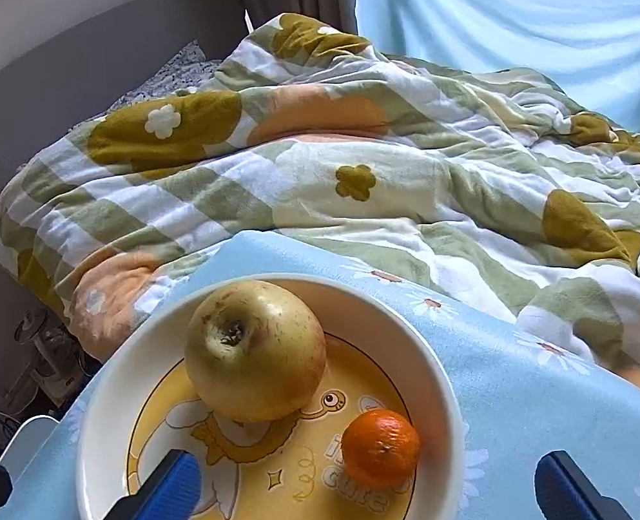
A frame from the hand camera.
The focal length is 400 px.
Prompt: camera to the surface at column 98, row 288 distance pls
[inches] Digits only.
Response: 23.5

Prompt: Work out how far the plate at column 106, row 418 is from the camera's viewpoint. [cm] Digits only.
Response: 19.0

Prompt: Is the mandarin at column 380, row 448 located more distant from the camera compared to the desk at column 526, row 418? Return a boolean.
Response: False

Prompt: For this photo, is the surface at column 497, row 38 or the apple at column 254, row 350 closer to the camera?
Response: apple at column 254, row 350

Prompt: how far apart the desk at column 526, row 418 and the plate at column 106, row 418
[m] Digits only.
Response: 0.238

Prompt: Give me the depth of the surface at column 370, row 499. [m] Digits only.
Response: 0.160

